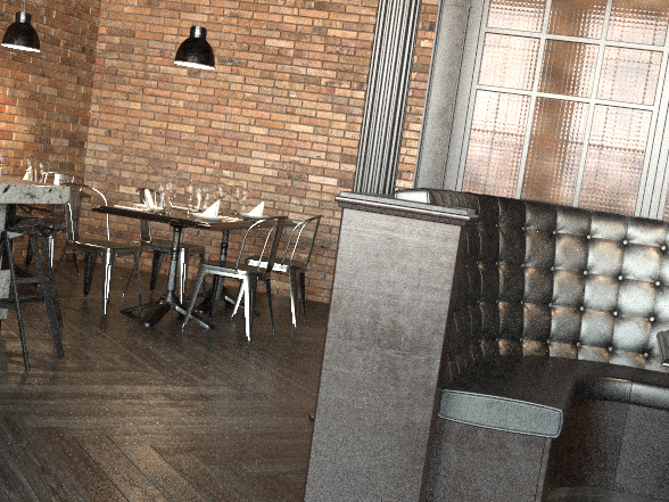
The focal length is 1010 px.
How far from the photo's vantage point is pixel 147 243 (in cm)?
796

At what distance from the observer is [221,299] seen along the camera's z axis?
856 centimetres

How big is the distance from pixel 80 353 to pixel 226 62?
14.4 ft

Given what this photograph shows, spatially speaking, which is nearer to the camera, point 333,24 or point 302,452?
point 302,452

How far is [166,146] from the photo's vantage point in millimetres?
9653

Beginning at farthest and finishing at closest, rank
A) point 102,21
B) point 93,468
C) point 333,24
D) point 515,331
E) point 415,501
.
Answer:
1. point 102,21
2. point 333,24
3. point 515,331
4. point 93,468
5. point 415,501

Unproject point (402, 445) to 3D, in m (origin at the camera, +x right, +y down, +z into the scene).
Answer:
(0.24, 0.69, 3.55)

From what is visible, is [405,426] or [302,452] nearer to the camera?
[405,426]

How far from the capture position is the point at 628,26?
17.2 feet

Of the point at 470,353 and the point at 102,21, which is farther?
the point at 102,21

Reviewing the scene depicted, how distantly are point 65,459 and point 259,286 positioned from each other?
18.5 feet

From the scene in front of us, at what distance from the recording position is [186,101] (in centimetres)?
958

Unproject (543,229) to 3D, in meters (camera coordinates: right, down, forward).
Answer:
(0.99, -0.10, 4.76)

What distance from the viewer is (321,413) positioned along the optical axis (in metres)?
3.63

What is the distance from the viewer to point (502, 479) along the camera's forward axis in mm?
3583

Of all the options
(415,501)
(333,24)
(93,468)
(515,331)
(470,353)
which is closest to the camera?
(415,501)

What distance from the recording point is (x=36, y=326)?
6372 mm

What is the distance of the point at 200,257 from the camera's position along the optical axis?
8.27 meters

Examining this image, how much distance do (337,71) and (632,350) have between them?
508 centimetres

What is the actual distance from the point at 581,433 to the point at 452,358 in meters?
0.87

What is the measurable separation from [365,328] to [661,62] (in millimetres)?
2584

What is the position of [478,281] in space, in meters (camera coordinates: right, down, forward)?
(0.63, 0.14, 4.41)

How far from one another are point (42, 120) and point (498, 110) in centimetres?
505
